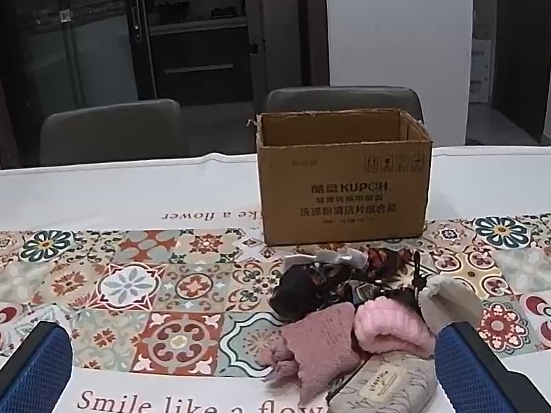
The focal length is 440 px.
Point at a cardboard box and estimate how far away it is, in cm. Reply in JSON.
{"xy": [339, 176], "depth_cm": 55.9}
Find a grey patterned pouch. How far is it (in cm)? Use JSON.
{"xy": [387, 390], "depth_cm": 36.3}
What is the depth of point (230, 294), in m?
0.537
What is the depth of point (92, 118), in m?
0.978
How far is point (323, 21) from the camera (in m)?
1.540
